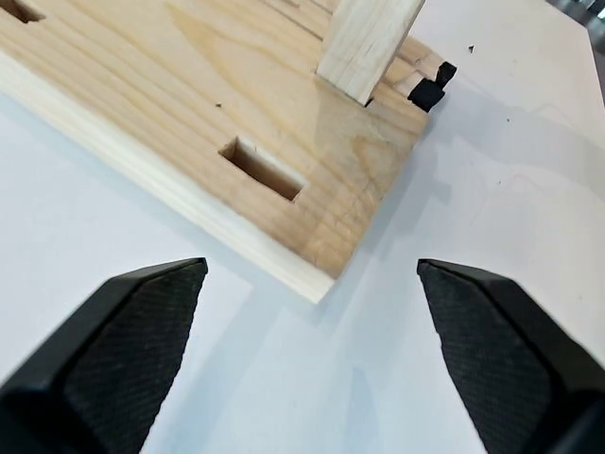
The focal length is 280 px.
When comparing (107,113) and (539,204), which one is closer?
(107,113)

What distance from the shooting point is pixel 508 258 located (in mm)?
183

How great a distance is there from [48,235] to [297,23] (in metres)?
0.181

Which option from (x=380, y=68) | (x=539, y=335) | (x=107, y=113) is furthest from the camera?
(x=380, y=68)

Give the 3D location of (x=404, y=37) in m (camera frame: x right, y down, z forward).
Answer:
(0.047, -0.104, 0.142)

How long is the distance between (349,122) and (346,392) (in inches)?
5.24

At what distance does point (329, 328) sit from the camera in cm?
13.1

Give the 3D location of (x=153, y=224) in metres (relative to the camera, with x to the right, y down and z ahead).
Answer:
(-0.071, -0.010, 0.130)

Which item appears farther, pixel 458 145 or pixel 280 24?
pixel 458 145

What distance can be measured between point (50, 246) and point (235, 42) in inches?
5.31

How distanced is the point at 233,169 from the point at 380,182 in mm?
71

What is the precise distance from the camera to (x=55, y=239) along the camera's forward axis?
0.383 feet

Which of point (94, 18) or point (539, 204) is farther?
point (539, 204)

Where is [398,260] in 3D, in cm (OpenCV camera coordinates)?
(5.0, 0.7, 15.8)

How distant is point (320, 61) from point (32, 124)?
147 millimetres

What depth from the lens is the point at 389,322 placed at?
141 millimetres

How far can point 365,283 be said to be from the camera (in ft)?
0.479

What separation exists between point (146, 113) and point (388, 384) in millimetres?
157

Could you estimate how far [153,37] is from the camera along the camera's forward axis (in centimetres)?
14.1

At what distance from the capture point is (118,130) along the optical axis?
0.115m

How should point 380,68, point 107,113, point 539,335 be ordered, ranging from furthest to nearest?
point 380,68
point 107,113
point 539,335

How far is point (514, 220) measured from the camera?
0.661 feet

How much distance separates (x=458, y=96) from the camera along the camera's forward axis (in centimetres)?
25.6
